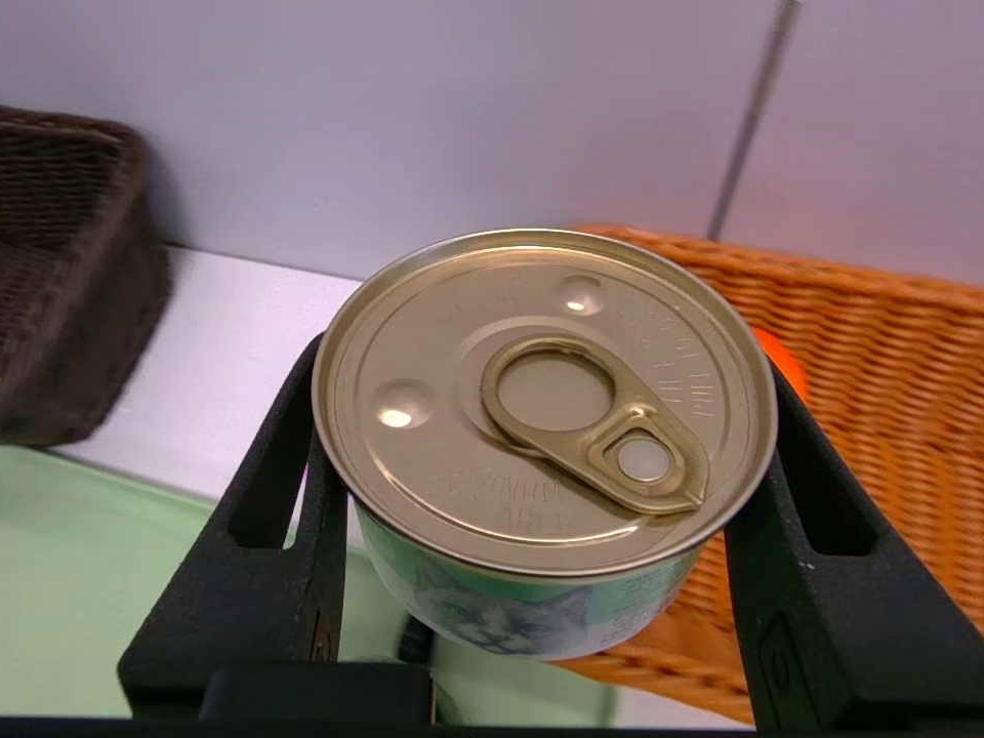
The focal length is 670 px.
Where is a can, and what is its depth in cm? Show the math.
Pixel: (545, 391)
Endpoints: (352, 295), (697, 552)
Size in pixels = √((697 − 352)² + (552 − 295)²) = 430 px
Physical size ≈ 6.8 cm
Distance from the camera = focal length × physical size ÷ size in pixels = 670 × 6.8 ÷ 430 = 10.6 cm
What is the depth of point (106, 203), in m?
0.336
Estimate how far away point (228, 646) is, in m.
0.071
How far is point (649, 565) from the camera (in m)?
0.086
